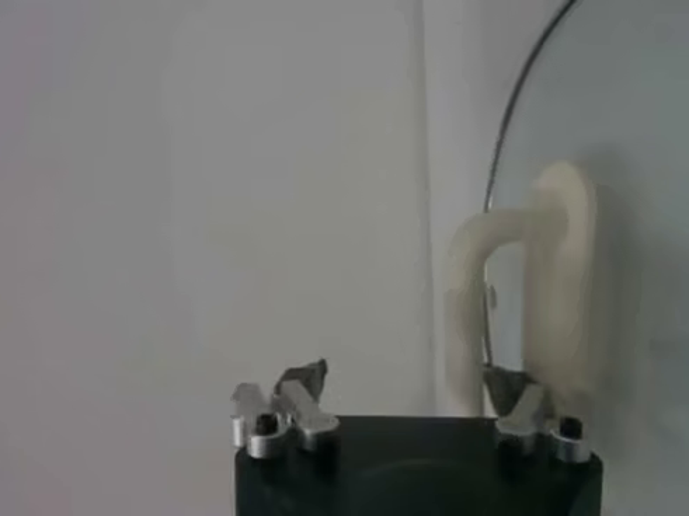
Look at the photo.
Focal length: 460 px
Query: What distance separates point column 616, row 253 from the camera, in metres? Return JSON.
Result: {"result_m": 0.198}
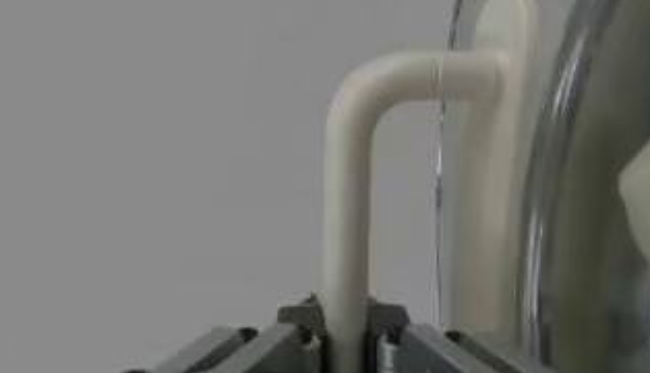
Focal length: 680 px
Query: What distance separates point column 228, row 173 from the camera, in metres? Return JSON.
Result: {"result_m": 0.568}
